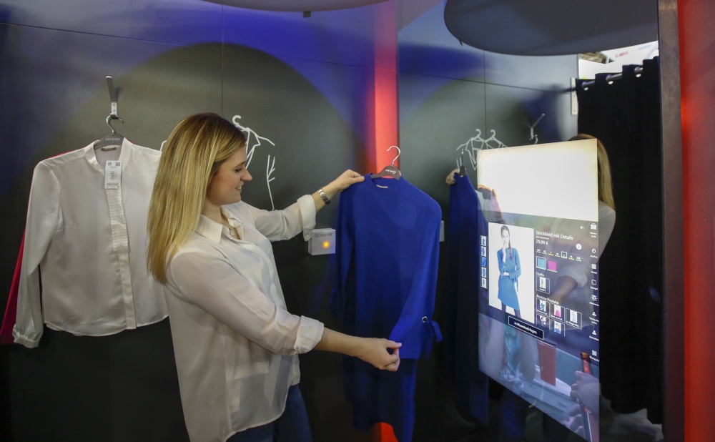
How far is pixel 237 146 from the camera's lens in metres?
1.29

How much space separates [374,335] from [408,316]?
277 mm

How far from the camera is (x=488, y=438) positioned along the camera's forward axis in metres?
1.50

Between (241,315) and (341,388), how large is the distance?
1.16 meters

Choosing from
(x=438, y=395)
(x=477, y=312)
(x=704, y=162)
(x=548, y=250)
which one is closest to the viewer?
(x=704, y=162)

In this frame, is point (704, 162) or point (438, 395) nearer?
point (704, 162)

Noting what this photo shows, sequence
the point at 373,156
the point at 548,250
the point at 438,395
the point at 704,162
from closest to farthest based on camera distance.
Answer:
the point at 704,162 → the point at 548,250 → the point at 438,395 → the point at 373,156

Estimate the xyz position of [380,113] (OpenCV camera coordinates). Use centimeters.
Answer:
(12, -57, 206)

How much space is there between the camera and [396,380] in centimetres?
163

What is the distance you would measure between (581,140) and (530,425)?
925 mm

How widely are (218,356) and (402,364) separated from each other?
0.70m

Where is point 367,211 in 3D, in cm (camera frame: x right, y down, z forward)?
(4, -4, 166)

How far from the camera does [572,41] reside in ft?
3.42

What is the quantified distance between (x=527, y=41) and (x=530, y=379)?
1.04 metres

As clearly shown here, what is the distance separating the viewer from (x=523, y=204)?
1213 mm

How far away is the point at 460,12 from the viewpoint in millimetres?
1404

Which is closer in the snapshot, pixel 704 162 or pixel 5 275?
pixel 704 162

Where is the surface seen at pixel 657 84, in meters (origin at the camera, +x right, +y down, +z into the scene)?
(0.70, -0.32, 0.91)

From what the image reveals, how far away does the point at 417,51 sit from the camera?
1.67 m

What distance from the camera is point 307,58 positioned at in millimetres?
1944

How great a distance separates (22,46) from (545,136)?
2.04m

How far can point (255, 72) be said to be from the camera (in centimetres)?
186
